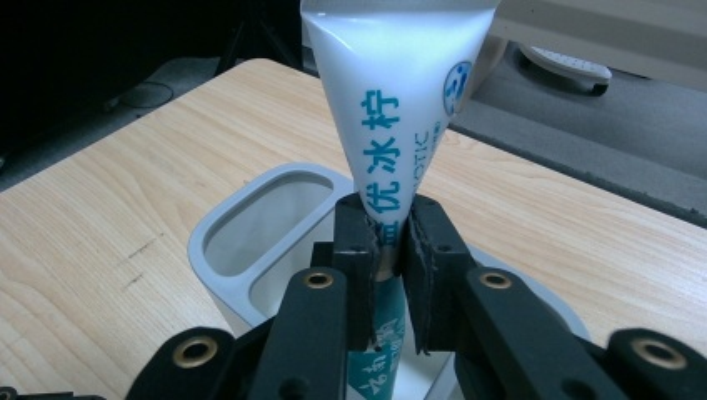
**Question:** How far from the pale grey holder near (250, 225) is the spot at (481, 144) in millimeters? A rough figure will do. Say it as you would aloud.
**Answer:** two hundred seventy-seven millimetres

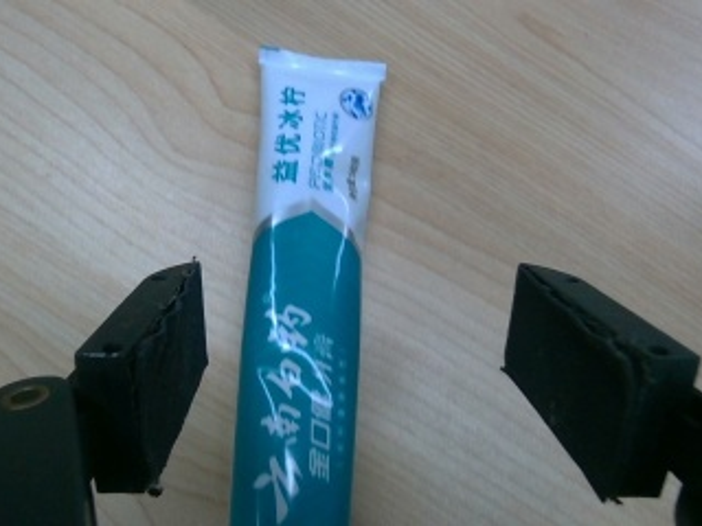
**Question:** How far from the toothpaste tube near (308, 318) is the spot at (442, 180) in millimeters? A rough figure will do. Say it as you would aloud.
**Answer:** seventy-seven millimetres

